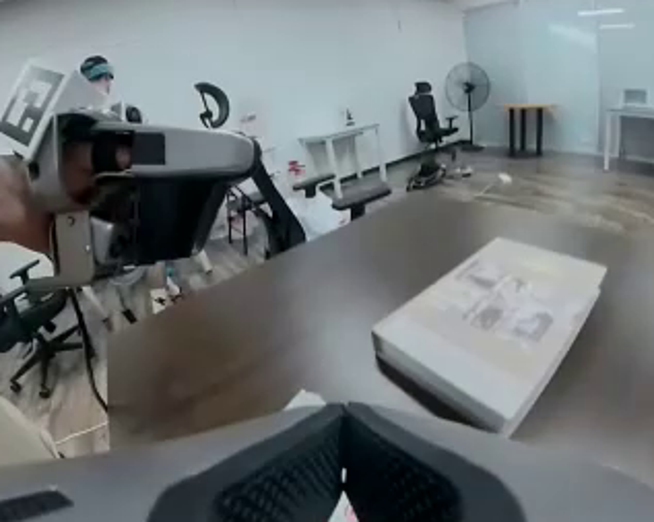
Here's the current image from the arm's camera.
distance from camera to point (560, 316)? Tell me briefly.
28.0 cm.
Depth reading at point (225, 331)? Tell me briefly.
About 45.5 cm.
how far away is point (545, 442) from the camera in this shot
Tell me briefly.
It's roughly 20.8 cm from the lens.
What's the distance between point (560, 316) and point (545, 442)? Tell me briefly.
Roughly 13.6 cm.
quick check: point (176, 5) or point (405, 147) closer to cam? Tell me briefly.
I'd say point (176, 5).
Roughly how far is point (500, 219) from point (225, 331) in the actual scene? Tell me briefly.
56.4 cm
